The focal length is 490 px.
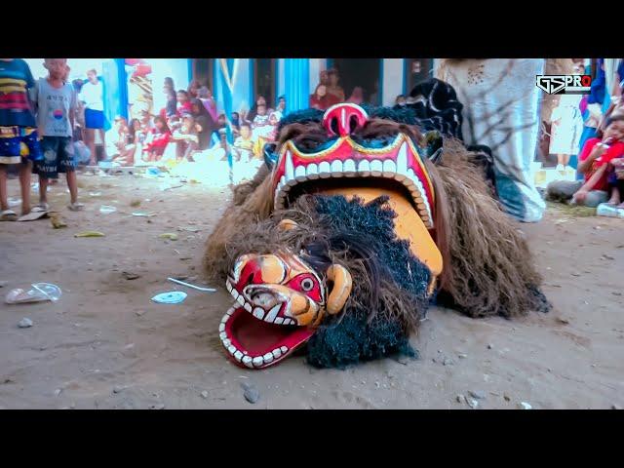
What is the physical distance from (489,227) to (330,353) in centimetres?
136

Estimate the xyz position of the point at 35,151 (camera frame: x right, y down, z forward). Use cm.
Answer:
(-321, -96, 569)

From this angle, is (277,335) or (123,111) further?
(123,111)

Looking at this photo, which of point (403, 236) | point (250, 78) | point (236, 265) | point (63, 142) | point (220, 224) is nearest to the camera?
point (236, 265)

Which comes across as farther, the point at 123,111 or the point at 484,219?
the point at 123,111

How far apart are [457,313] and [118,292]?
6.96 ft

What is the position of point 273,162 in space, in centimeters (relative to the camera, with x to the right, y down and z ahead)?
(-24, -44, 301)

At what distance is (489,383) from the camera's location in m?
2.07

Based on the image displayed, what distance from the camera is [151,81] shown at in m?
11.7

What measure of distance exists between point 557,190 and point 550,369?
604cm

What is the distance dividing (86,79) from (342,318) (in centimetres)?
1117

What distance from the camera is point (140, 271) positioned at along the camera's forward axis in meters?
3.61

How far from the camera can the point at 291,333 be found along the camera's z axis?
2.10m

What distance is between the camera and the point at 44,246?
14.0ft

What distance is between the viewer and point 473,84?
14.0 feet

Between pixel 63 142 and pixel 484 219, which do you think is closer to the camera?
pixel 484 219

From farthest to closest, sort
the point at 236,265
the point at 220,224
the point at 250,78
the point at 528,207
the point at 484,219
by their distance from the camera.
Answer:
the point at 250,78 > the point at 528,207 > the point at 220,224 > the point at 484,219 > the point at 236,265

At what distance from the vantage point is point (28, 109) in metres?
5.40

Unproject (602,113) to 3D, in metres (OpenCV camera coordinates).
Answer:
(4.69, -1.95, 7.93)

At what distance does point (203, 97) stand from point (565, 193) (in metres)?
8.31

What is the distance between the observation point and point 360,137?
2.50 m

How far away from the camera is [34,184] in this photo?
8.30 metres

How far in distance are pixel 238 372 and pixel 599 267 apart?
10.4 feet
